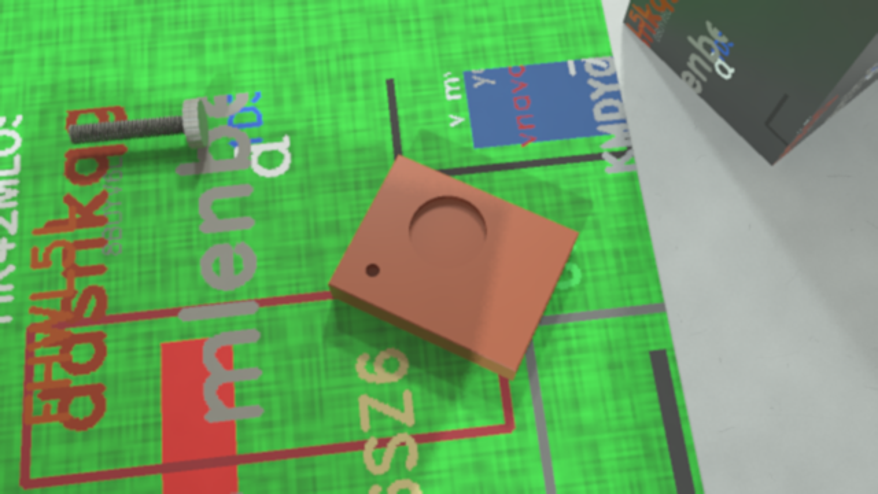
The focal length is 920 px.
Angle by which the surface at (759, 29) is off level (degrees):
90
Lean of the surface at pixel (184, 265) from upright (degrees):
90
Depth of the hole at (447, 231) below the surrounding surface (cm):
0.3
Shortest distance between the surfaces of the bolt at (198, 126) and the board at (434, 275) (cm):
7.1
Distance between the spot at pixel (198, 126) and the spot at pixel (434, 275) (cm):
10.8
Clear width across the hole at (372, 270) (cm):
0.5
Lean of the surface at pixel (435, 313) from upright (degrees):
90
